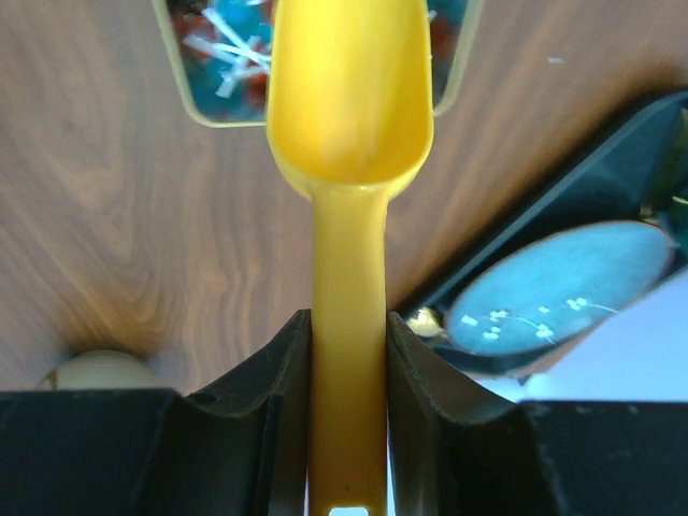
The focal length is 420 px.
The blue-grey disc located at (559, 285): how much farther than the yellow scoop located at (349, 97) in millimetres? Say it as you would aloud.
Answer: three hundred millimetres
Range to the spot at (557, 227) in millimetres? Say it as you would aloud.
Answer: three hundred fifty-three millimetres
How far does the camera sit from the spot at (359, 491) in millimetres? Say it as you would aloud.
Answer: one hundred five millimetres
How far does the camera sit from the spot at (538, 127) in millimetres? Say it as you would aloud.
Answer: two hundred seventy-five millimetres
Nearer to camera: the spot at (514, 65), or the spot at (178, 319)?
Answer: the spot at (514, 65)
